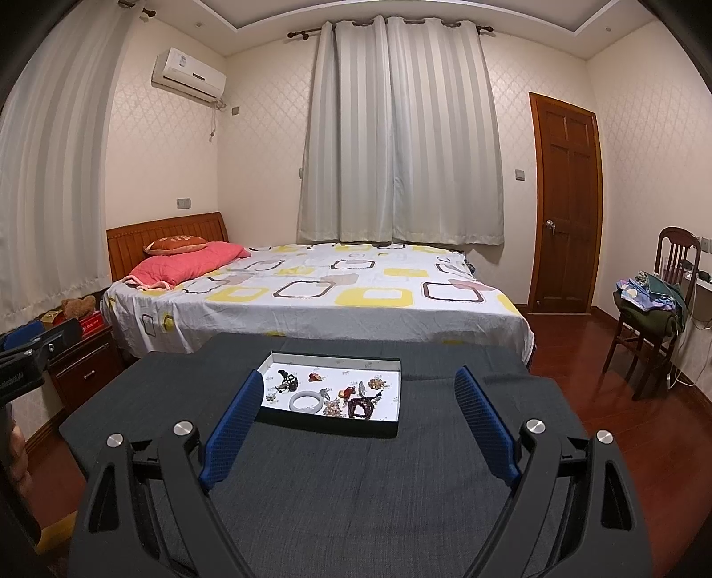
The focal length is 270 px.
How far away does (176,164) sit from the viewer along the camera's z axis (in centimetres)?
169.0

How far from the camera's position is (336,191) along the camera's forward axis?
6.890ft

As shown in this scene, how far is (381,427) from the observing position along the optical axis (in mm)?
433

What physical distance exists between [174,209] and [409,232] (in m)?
1.946

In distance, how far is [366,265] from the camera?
144.6cm

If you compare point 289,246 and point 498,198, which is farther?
point 289,246

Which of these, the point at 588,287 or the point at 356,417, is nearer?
the point at 356,417

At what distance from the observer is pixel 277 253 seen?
197.5cm

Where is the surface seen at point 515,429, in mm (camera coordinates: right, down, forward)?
(52, 43, 72)

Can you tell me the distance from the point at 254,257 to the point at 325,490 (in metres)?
1.850

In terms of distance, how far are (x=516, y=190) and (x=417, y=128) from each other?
0.969 metres

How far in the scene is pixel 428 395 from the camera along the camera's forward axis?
53.6 cm

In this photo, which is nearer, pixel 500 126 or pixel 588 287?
pixel 500 126

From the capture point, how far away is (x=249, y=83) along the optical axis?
1.893 m

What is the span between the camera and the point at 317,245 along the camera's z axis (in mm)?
2234

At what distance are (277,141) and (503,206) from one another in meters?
2.021

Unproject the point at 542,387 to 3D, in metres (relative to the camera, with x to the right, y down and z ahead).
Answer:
(0.419, 0.203, 0.500)

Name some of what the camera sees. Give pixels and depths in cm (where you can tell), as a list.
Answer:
- tabletop [356, 480]: 34.7 cm
- shallow tray [329, 427]: 45.0 cm
- pale bangle [306, 403]
